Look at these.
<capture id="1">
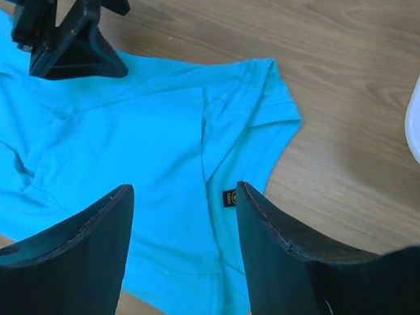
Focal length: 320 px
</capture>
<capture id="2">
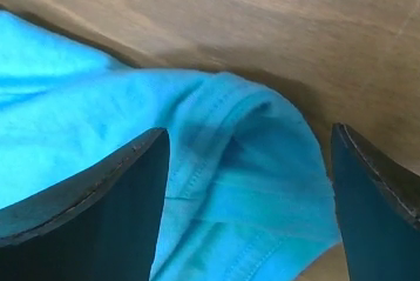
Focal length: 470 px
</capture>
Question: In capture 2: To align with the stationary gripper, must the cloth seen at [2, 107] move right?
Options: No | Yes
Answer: Yes

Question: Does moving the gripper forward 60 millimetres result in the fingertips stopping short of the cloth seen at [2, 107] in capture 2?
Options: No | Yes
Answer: No

